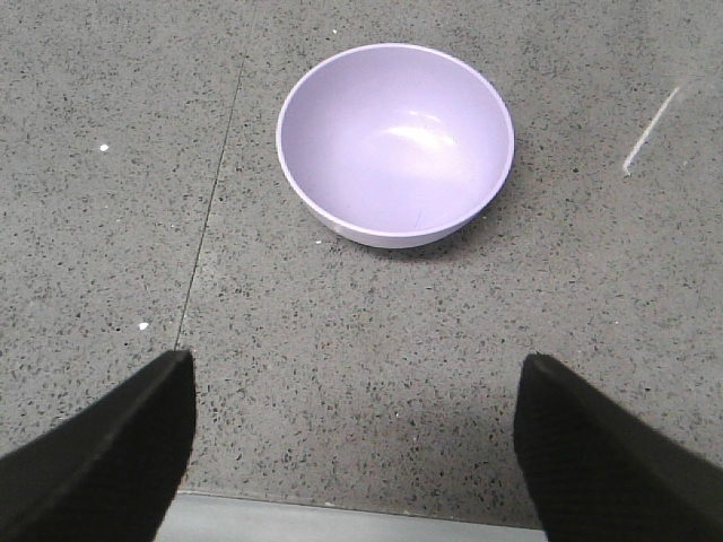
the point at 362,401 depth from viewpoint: 30.6 centimetres
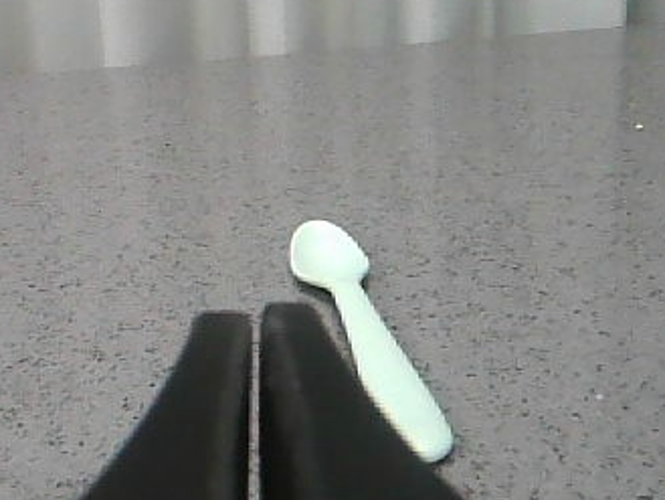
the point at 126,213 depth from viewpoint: 49.6 centimetres
